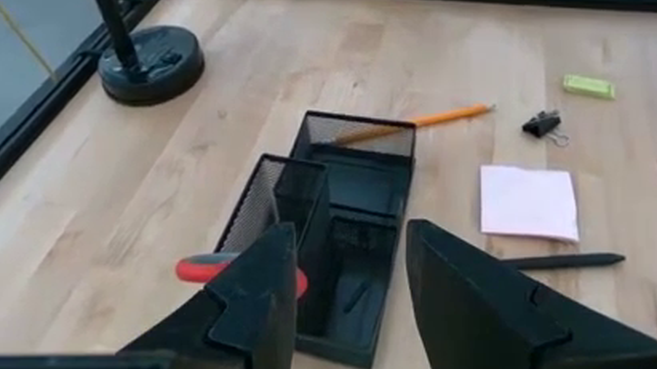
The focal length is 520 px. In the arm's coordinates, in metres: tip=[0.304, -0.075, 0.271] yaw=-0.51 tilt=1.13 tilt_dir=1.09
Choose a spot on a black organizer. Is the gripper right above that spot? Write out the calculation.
Black organizer: pixel (346, 214)
Going straight down, the gripper lands: below the picture
Offset right in the picture: about 0.012 m
Offset up in the picture: about 0.191 m
Picture right, in the arm's axes = (cos(yaw), sin(yaw)) = (cos(-0.51), sin(-0.51)) = (0.873, -0.488)
Picture up, in the arm's axes = (-sin(yaw), cos(yaw)) = (0.488, 0.873)
Move = offset right * picture right + offset up * picture up = 0.012 * (0.873, -0.488) + 0.191 * (0.488, 0.873) = (0.104, 0.161) m
Target = tip + move = (0.304, -0.075) + (0.104, 0.161) = (0.408, 0.086) m
Distance to move = sqrt(0.104^2 + 0.161^2) = 0.192 m
Lined up (within 0.02 m)? 0.192 >= 0.02, so no
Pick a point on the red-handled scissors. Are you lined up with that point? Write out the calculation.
Red-handled scissors: pixel (200, 267)
Going straight down, the gripper lands: below the picture
Offset right in the picture: about -0.068 m
Offset up in the picture: about 0.076 m
Picture right, in the arm's axes = (cos(yaw), sin(yaw)) = (cos(-0.51), sin(-0.51)) = (0.873, -0.488)
Picture up, in the arm's axes = (-sin(yaw), cos(yaw)) = (0.488, 0.873)
Move = offset right * picture right + offset up * picture up = -0.068 * (0.873, -0.488) + 0.076 * (0.488, 0.873) = (-0.022, 0.100) m
Target = tip + move = (0.304, -0.075) + (-0.022, 0.100) = (0.282, 0.025) m
Distance to move = sqrt((-0.022)^2 + 0.100^2) = 0.102 m
Lined up (within 0.02 m)? 0.102 >= 0.02, so no
